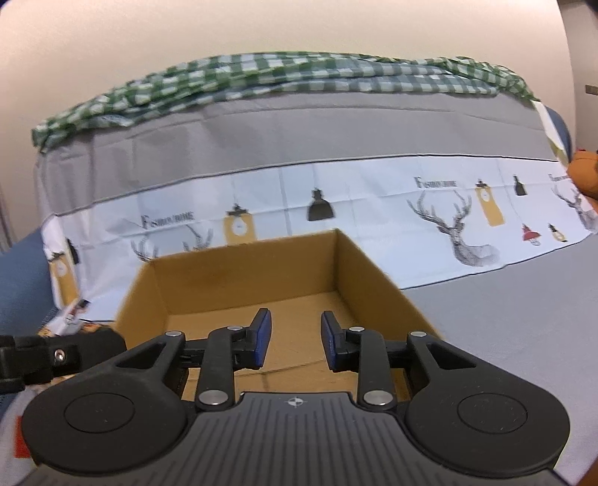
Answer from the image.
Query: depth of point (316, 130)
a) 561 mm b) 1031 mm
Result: a
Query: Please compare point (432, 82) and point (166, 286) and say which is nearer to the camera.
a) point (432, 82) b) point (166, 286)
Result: b
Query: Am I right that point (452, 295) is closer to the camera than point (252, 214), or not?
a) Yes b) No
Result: a
